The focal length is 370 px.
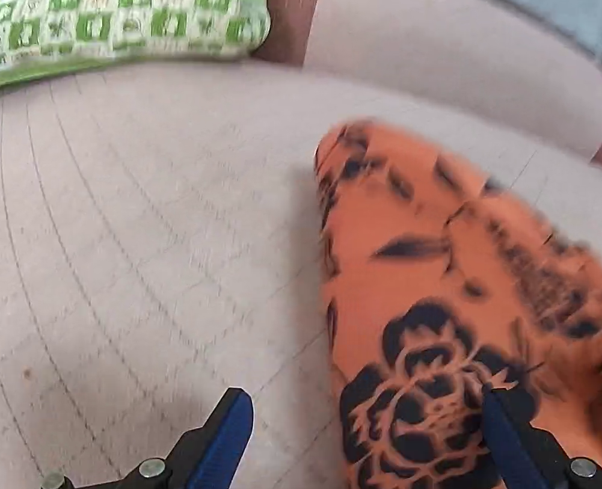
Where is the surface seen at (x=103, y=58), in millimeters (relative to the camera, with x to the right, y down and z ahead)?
(-245, -228, 355)

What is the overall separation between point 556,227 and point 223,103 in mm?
429

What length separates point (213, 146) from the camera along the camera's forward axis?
335 millimetres

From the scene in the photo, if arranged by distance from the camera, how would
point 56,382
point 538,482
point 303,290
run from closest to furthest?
point 538,482
point 56,382
point 303,290

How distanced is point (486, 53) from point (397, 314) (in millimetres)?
631

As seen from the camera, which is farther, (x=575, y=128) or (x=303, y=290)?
(x=575, y=128)

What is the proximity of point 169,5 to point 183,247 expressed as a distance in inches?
12.64

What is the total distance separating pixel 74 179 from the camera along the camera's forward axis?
27.6 centimetres

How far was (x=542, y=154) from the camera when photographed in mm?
552

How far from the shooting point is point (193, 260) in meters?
0.237

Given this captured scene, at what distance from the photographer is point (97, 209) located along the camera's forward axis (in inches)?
10.09

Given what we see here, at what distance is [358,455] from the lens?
0.120 metres

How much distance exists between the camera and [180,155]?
12.52 inches

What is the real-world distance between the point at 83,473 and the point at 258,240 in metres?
0.187

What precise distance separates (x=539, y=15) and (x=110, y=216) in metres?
0.872

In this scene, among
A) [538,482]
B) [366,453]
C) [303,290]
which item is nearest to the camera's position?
[538,482]

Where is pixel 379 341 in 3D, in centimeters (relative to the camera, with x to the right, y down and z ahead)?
(3.1, 3.9, 14.1)

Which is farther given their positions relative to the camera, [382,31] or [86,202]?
[382,31]

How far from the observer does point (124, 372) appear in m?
0.175

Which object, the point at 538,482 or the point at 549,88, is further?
the point at 549,88

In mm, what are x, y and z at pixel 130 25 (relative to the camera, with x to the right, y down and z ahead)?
(-211, -261, 344)

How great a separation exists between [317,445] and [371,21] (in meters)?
0.605

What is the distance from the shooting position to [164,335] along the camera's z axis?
0.196 meters
